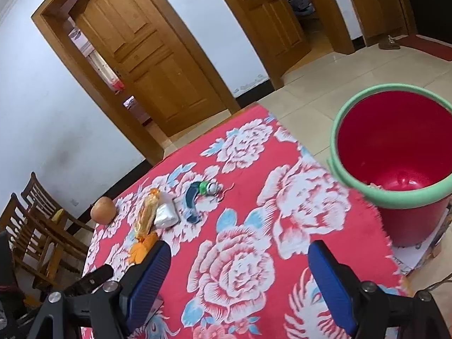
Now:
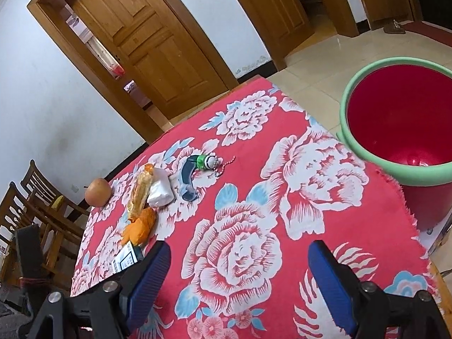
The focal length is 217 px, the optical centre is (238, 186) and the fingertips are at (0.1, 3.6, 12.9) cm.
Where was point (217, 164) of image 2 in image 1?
[217, 191]
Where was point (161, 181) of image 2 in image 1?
[166, 205]
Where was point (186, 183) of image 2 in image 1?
[189, 207]
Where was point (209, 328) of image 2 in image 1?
[212, 334]
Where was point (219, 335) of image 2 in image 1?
out of view
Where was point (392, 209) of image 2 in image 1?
[370, 232]
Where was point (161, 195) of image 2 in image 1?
[167, 217]
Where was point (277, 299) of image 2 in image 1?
[271, 308]
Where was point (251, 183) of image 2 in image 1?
[248, 209]
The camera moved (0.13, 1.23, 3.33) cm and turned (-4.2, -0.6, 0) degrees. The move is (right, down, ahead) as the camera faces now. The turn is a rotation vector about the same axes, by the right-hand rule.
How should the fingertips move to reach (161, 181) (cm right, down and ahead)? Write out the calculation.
Match in image 1: (166, 205)
Lens distortion: small
Without the rotation = (166, 205) rotated by (4.2, 0.6, 0) degrees = (169, 189)
Disparity in x = 169 - 161 = 8 px, too small to triangulate
Estimated depth ≈ 30.6 cm
Right of the camera ≈ -11.4 cm
Down from the camera ≈ -0.7 cm
Offset = (right, down, depth) - fingertips = (-11.4, -0.7, 30.6) - (0.1, 3.6, 12.9) = (-11.5, -4.3, 17.7) cm
Between the fingers? no
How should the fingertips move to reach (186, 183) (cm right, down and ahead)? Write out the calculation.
Match in image 1: (189, 207)
Lens distortion: small
Without the rotation = (189, 207) rotated by (4.2, 0.6, 0) degrees = (192, 191)
Disparity in y = 191 - 183 = 8 px, too small to triangulate
Estimated depth ≈ 29.2 cm
Right of the camera ≈ -7.2 cm
Down from the camera ≈ -0.4 cm
Offset = (right, down, depth) - fingertips = (-7.2, -0.4, 29.2) - (0.1, 3.6, 12.9) = (-7.3, -4.0, 16.3) cm
Between the fingers? no
